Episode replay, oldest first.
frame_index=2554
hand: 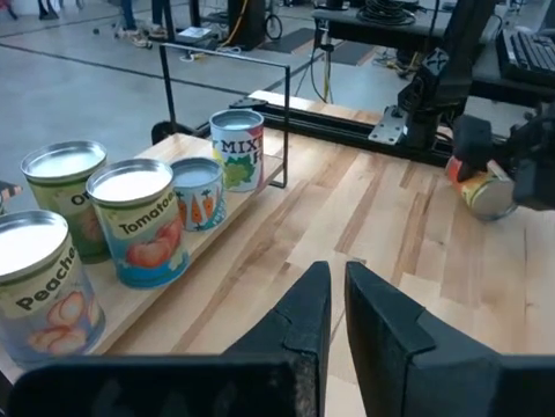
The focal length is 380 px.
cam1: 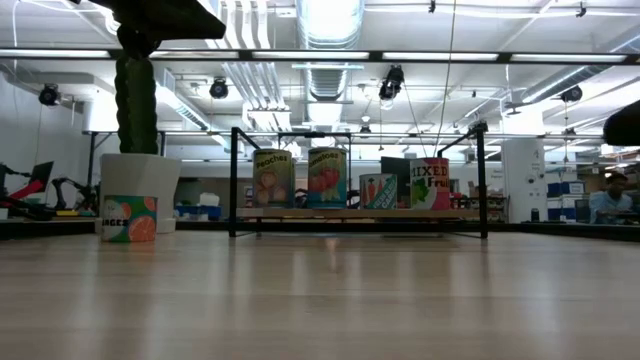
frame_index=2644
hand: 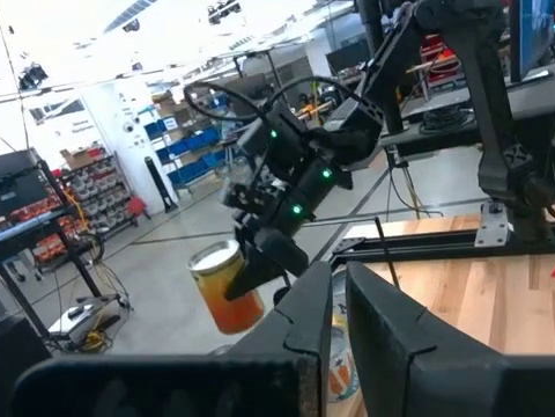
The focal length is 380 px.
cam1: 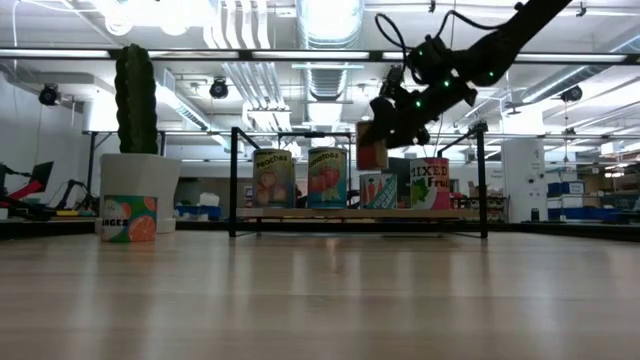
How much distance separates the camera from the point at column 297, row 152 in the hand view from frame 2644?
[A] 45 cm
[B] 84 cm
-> [A] 45 cm
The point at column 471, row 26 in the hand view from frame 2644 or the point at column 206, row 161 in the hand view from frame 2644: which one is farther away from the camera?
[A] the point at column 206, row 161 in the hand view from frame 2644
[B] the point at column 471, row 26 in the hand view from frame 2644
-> [A] the point at column 206, row 161 in the hand view from frame 2644
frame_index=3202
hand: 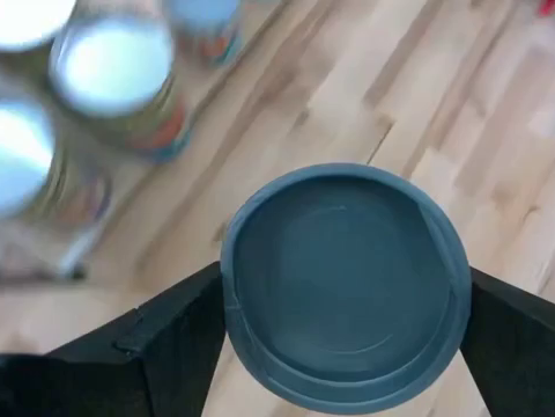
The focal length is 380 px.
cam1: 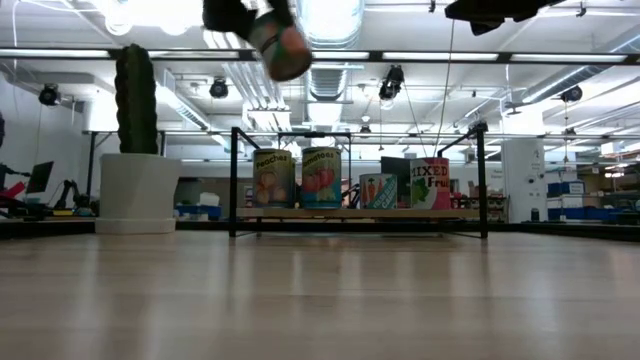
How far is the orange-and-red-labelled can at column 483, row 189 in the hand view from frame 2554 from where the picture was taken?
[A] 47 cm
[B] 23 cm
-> [A] 47 cm
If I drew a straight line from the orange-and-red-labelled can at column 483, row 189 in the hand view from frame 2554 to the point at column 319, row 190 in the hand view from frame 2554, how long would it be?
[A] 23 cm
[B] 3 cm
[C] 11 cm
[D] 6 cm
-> [A] 23 cm
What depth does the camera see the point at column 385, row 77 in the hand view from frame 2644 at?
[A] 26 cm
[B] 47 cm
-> [B] 47 cm
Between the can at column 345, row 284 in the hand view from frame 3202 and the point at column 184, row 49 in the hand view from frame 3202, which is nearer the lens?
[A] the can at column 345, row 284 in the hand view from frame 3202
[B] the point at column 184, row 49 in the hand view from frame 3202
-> [A] the can at column 345, row 284 in the hand view from frame 3202
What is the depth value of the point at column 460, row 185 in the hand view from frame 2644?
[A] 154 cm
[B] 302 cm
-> [B] 302 cm
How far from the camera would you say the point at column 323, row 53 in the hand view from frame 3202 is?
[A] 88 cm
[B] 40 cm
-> [B] 40 cm
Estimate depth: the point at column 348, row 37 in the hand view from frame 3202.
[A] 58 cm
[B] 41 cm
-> [B] 41 cm
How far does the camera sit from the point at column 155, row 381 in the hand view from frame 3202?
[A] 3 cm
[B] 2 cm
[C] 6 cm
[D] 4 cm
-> [C] 6 cm
